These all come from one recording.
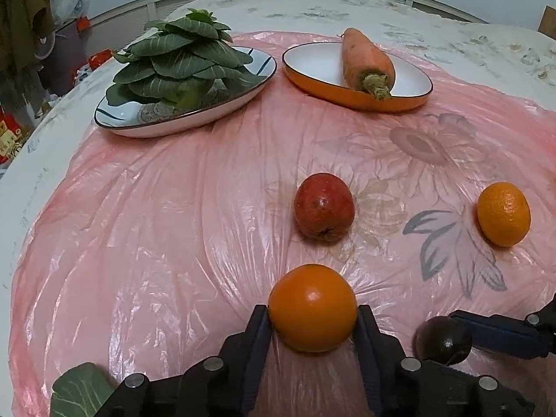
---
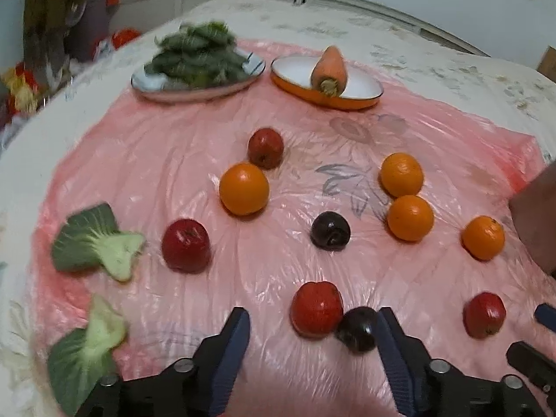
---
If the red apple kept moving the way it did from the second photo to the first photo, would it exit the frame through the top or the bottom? the top
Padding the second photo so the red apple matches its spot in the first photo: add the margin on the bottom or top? bottom
